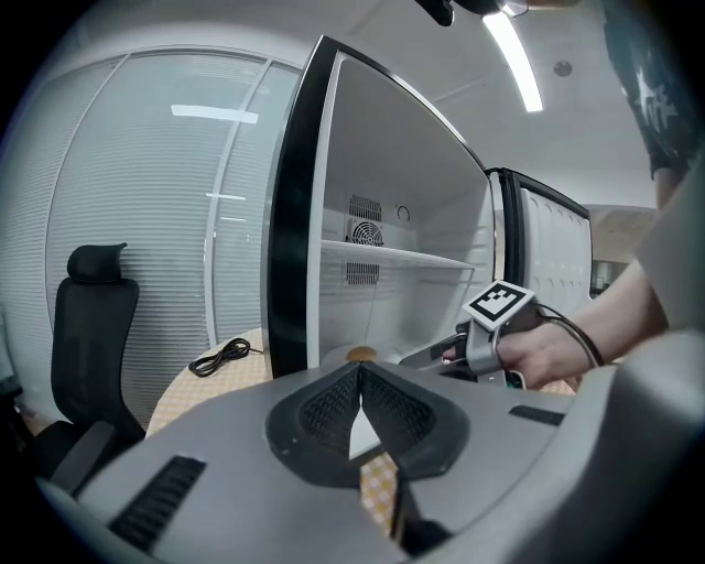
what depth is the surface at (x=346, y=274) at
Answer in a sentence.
From the lens, the surface at (x=346, y=274) is about 13.8 inches away.
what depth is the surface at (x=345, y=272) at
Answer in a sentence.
From the lens, the surface at (x=345, y=272) is about 13.7 inches away.
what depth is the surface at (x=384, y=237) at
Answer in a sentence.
From the lens, the surface at (x=384, y=237) is about 15.3 inches away.
